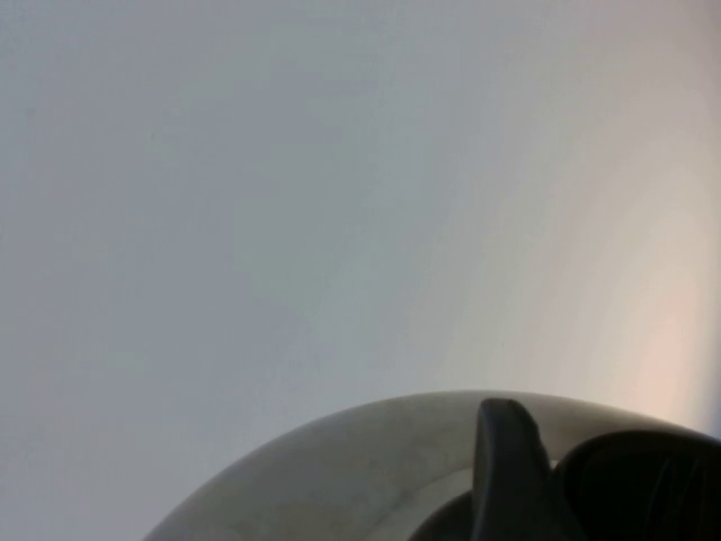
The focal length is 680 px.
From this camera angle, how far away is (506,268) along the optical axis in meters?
0.451

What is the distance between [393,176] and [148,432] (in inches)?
7.30

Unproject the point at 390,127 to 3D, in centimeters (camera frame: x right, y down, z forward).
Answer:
(1.8, -8.2, 37.0)

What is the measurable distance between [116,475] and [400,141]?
0.737 ft

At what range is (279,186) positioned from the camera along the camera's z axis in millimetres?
340

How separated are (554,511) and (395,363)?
336mm

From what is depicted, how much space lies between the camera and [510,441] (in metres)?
0.094

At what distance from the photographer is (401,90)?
0.368 meters

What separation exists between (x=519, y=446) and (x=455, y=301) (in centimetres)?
34.0

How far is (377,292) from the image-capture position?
39.2 centimetres

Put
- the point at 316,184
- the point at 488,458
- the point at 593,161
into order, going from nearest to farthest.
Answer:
the point at 488,458 < the point at 316,184 < the point at 593,161

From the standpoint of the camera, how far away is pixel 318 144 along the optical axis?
34.7 cm

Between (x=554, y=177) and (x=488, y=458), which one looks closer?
(x=488, y=458)

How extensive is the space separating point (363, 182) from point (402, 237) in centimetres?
4.4

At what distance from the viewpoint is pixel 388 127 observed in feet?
1.211

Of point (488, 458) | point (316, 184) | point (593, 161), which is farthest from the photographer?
point (593, 161)

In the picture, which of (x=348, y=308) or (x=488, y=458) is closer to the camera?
(x=488, y=458)

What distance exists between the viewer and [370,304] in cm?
39.1

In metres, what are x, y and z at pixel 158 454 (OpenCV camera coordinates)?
(-0.098, 0.087, 0.338)

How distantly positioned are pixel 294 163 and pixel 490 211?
147 mm

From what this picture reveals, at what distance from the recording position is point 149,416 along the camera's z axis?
33.0 centimetres

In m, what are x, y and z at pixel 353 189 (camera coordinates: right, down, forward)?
(-0.002, -0.048, 0.366)
